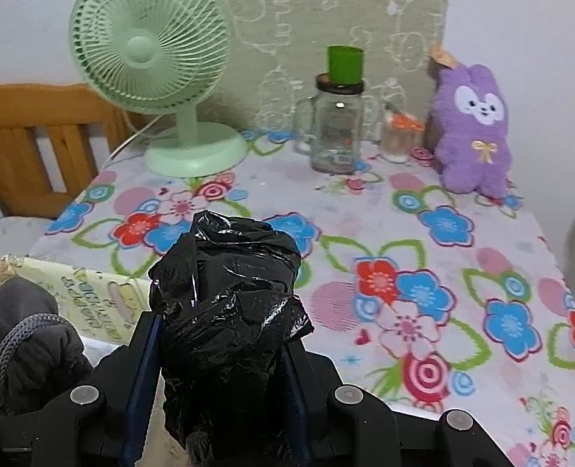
Going by depth from the camera, is the surface at (x=18, y=152) the nearer one relative to the crumpled black plastic bag seen at (x=230, y=329)?
No

The surface at (x=230, y=399) and the surface at (x=289, y=179): which one is nearer to the camera? Tell me briefly.
The surface at (x=230, y=399), by the look of it.

How much distance separates the camera from the surface at (x=384, y=216) (inches)? Tell me briefly.
Somewhere near 19.1 inches.

Measure the straight-line distance from the crumpled black plastic bag seen at (x=230, y=329) to the surface at (x=289, y=179). (in inches) Tell me briefly.
Approximately 18.4 inches.

Which one is more distant from the lens: the surface at (x=113, y=338) or the surface at (x=406, y=424)? Tell me briefly.
The surface at (x=113, y=338) sits farther back.

Camera-to-surface at (x=101, y=356) range (inches)? Tell me briefly.
That's 11.2 inches.

